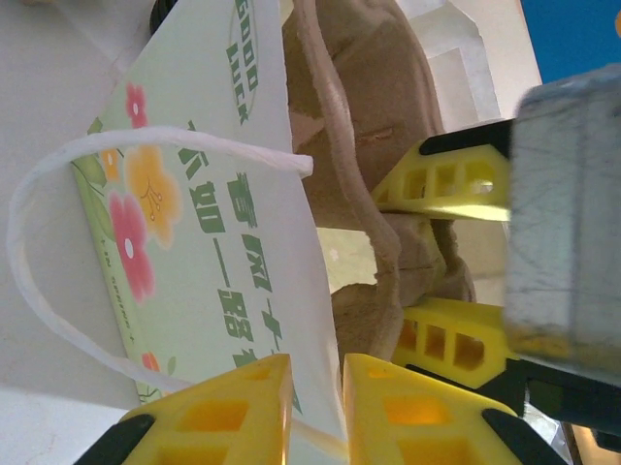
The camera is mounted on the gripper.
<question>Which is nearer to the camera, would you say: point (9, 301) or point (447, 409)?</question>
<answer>Point (447, 409).</answer>
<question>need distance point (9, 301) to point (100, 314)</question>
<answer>57 mm.</answer>
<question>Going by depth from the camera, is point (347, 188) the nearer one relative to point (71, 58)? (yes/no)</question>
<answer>Yes.</answer>
